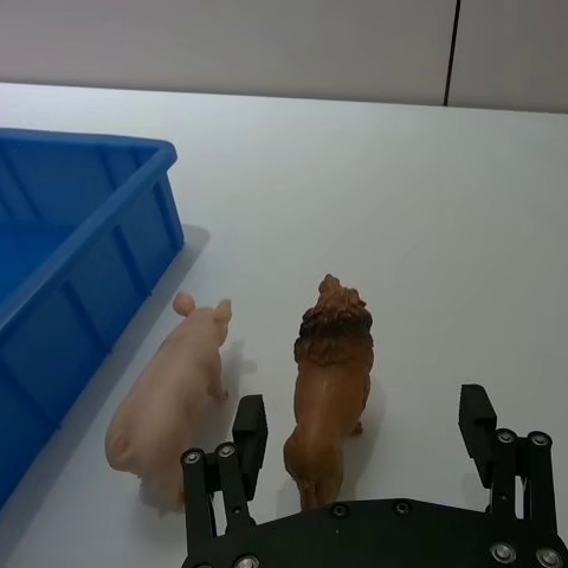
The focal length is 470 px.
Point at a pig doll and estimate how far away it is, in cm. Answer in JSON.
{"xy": [172, 406], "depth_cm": 18.5}
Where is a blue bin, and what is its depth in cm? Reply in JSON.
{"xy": [92, 147], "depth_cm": 29.9}
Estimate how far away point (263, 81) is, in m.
0.530
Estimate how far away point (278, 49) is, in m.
0.504
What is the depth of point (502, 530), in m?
0.103
